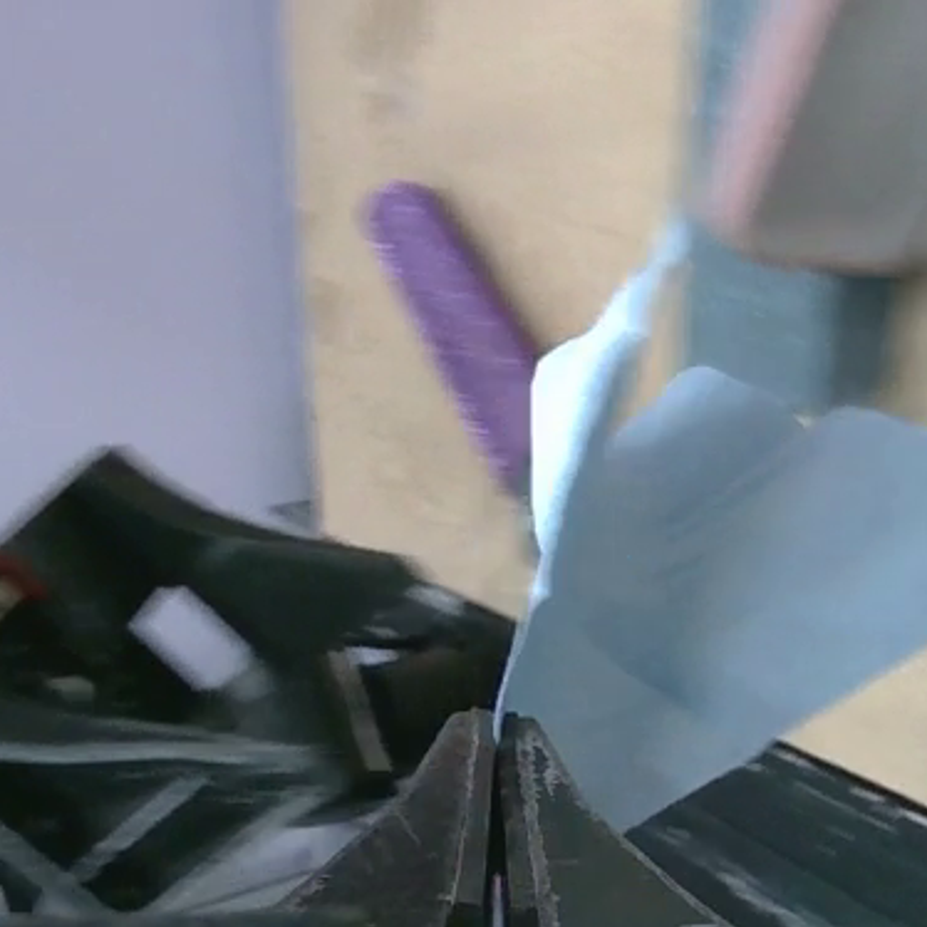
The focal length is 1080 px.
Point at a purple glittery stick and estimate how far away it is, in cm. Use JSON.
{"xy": [484, 353], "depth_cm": 47.7}
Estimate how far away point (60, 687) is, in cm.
33.4
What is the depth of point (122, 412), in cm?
72.1
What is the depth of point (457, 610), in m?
0.587
